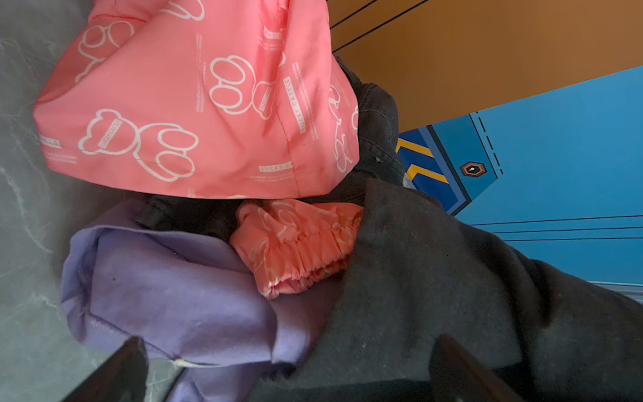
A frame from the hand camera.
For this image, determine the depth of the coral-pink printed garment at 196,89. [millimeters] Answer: Around 181 millimeters
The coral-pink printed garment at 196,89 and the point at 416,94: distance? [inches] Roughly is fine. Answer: Around 18 inches
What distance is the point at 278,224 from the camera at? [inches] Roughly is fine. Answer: Around 8 inches
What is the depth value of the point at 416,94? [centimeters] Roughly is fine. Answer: Around 55 centimeters
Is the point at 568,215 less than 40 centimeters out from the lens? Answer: No
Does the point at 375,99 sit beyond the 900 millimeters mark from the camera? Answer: No
